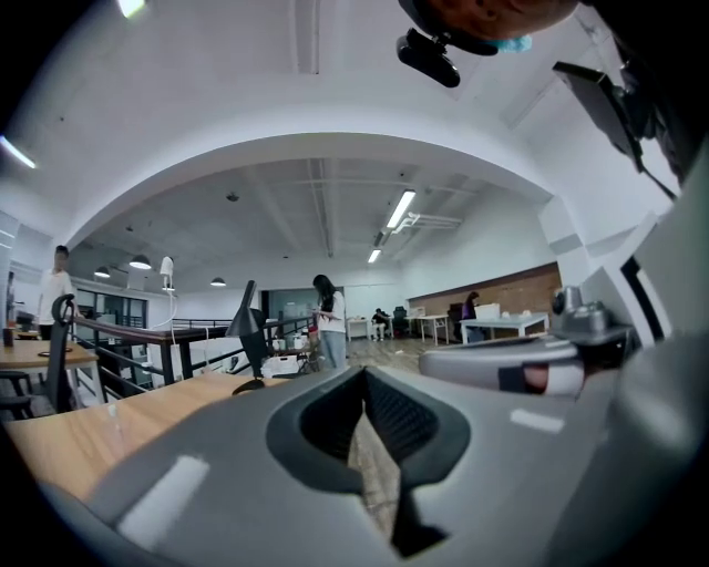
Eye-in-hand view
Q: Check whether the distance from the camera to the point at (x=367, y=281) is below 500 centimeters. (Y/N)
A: N
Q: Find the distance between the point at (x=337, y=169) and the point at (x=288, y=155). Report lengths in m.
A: about 1.875 meters
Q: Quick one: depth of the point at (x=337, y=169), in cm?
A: about 248.3 centimeters
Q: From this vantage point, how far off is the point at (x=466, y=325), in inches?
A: about 98.1 inches
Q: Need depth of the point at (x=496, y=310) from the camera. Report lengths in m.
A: about 2.180 meters
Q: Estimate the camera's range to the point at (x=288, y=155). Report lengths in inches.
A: about 36.4 inches
